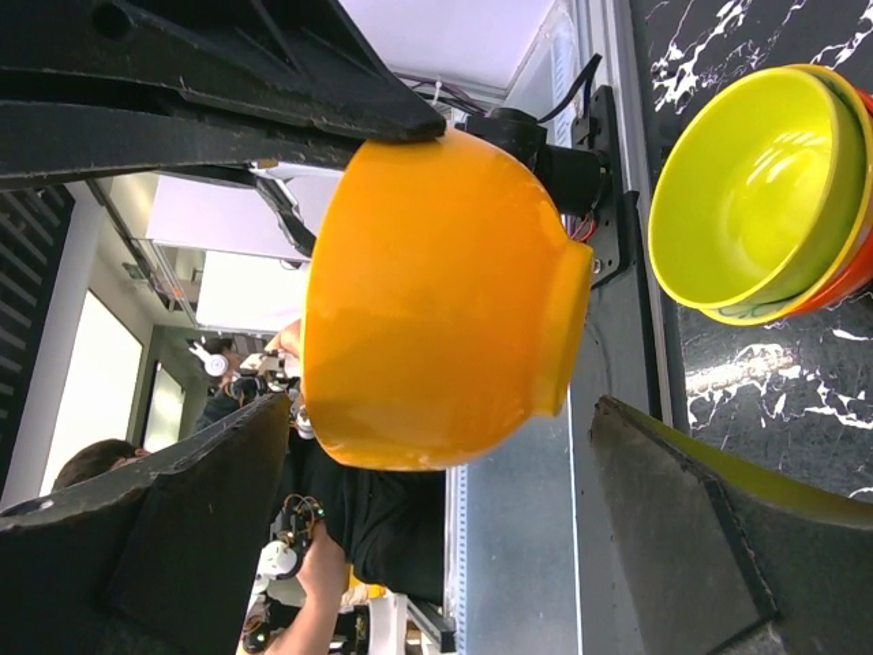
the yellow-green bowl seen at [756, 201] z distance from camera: 11 inches
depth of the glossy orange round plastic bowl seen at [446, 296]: 5 inches
